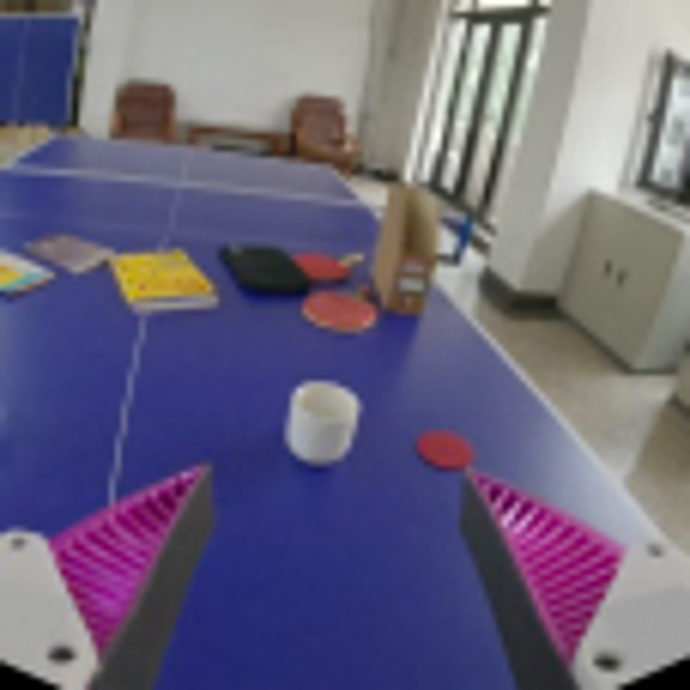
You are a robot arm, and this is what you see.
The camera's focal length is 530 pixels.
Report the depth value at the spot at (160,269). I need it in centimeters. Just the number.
113.0
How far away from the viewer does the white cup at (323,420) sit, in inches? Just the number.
26.0
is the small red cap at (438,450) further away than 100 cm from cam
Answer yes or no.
no
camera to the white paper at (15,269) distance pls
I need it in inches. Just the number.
38.8
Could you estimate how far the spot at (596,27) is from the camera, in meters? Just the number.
2.667
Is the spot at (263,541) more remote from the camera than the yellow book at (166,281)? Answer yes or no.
no
